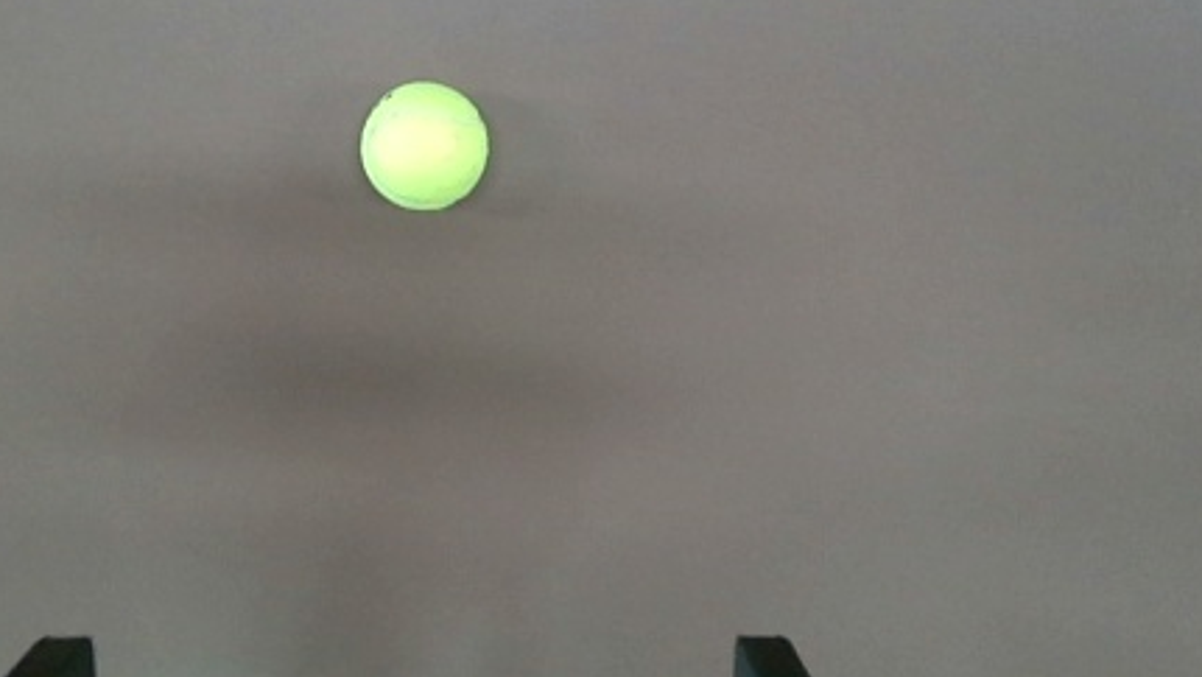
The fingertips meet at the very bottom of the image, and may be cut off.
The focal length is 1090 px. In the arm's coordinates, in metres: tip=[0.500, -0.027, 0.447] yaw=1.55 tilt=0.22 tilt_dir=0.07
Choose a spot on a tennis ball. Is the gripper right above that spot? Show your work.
Tennis ball: pixel (426, 141)
Going straight down, the gripper lands at: (448, 126)
Gap right in the image ≈ -0.011 m
Gap up in the image ≈ -0.006 m
Image right, in the arm's axes = (cos(yaw), sin(yaw)) = (cos(1.55), sin(1.55)) = (0.021, 1.000)
Image up, in the arm's axes = (-sin(yaw), cos(yaw)) = (-1.000, 0.021)
Move = gap right × image right + gap up × image up = -0.011 × (0.021, 1.000) + (-0.006) × (-1.000, 0.021) = (0.006, -0.011) m
Goal = tip + move = (0.500, -0.027) + (0.006, -0.011) = (0.506, -0.038) m
Distance to move = √(0.006² + (-0.011)²) = 0.013 m
Lined up (within 0.02 m)? 0.013 < 0.02, so yes
